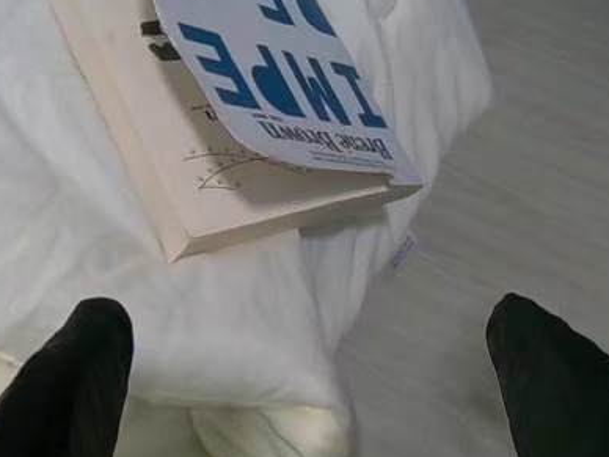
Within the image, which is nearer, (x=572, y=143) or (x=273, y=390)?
(x=273, y=390)

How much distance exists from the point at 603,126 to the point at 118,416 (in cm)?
96.0

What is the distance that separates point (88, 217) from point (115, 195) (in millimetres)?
13

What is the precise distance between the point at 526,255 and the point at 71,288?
73.4 centimetres

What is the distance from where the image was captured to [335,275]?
0.294m

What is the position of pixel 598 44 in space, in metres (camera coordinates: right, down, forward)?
(0.434, -0.271, 0.987)

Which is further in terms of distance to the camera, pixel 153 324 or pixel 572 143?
pixel 572 143

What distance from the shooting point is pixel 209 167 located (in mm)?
232

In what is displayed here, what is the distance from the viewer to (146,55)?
25.1 cm

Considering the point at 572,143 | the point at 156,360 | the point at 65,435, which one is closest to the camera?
the point at 65,435

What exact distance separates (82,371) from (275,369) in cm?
13.7

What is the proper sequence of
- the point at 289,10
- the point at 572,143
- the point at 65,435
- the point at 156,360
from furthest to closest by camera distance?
the point at 572,143 > the point at 289,10 > the point at 156,360 > the point at 65,435

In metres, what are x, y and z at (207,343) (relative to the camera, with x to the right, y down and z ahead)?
(-0.032, 0.038, 0.208)

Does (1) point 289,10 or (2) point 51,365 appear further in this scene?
(1) point 289,10

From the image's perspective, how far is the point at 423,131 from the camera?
0.388 m

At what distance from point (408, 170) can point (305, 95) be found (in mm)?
77

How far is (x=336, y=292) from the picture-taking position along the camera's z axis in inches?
11.60

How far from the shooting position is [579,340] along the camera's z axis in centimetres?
9.2

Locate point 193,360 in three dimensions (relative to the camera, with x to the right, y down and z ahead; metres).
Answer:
(-0.036, 0.043, 0.206)

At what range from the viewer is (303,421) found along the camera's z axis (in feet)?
0.709

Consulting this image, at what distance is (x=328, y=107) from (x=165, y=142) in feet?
0.248

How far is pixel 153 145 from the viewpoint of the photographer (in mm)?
230

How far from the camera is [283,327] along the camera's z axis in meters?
0.223
